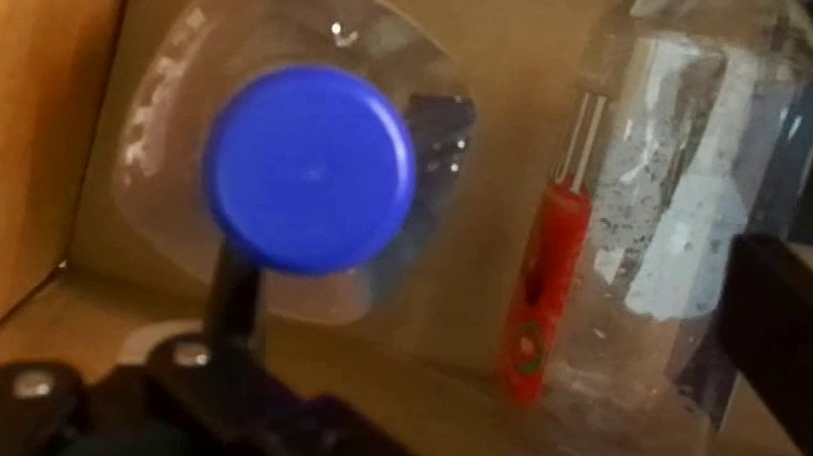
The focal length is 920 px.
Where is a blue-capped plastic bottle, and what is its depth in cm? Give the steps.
Position in the image: (708, 82)
Opposite edges: (572, 119), (798, 194)
Span in the image = √((798 − 572)² + (194 − 119)²) = 238 px
True span ≈ 6.4 cm
Distance from the camera = focal length × true span / span in the image = 920 × 6.4 / 238 = 24.7 cm
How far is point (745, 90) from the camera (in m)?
0.243
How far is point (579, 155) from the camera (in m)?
0.265
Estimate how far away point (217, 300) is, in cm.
13.4
